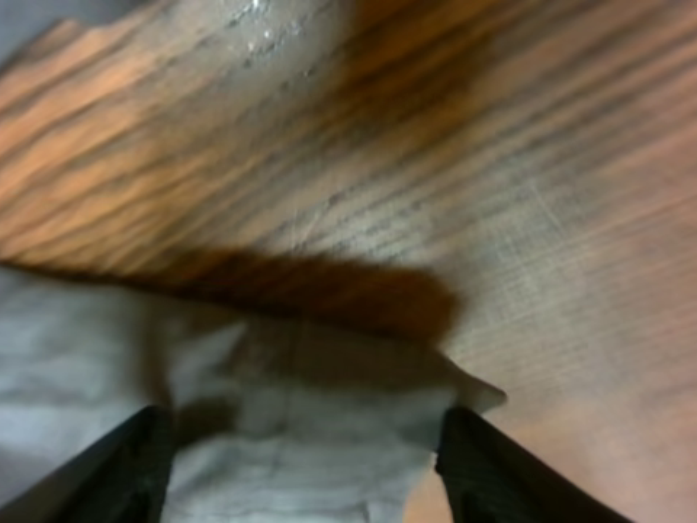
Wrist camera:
[INFO] camera range to the surface at [100, 307]: 0.10 metres
[INFO] range to the surface at [269, 96]: 0.08 metres
[INFO] depth reading for the surface at [488, 106]: 0.08 metres
[INFO] measured depth of the surface at [63, 417]: 0.11 metres
[INFO] the surface at [397, 262] range from camera: 0.10 metres
[INFO] front-most of the surface at [626, 453], the surface at [202, 288]: The surface at [202, 288]
